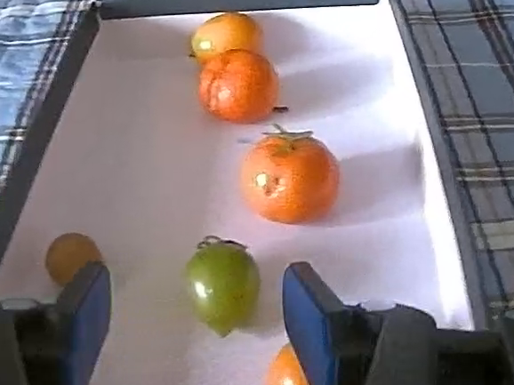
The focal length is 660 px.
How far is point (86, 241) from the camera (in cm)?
25.4
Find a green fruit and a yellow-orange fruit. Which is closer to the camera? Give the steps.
Green fruit: pixel (221, 286), depth ≈ 22.2 cm
Yellow-orange fruit: pixel (226, 35), depth ≈ 35.2 cm
Comparison: 22.2 < 35.2
Closer to the camera: green fruit
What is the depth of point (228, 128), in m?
0.326
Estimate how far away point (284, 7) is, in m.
0.366
